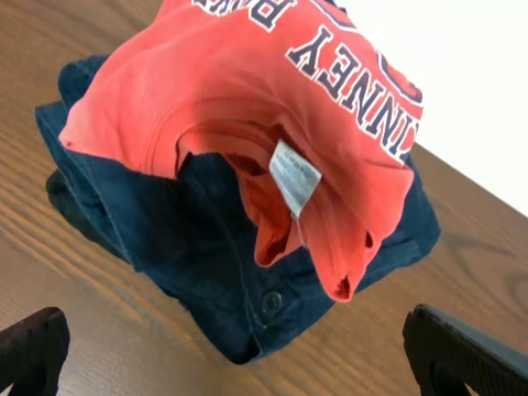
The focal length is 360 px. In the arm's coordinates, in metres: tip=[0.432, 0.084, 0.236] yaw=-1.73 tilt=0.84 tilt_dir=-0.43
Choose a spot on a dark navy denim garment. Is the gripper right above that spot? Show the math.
Dark navy denim garment: at (173, 224)
Going straight down, the gripper lands at: (156, 324)
Error right in the image ≈ -0.003 m
Error up in the image ≈ 0.062 m
Image right, in the arm's axes = (cos(yaw), sin(yaw)) = (cos(-1.73), sin(-1.73)) = (-0.159, -0.987)
Image up, in the arm's axes = (-sin(yaw), cos(yaw)) = (0.987, -0.159)
Move = error right * image right + error up * image up = -0.003 * (-0.159, -0.987) + 0.062 * (0.987, -0.159) = (0.062, -0.007) m
New position = tip + move = (0.432, 0.084) + (0.062, -0.007) = (0.494, 0.077) m
Distance to move = sqrt(0.062^2 + (-0.007)^2) = 0.062 m
Lined up (within 0.02 m)? 0.062 >= 0.02, so no
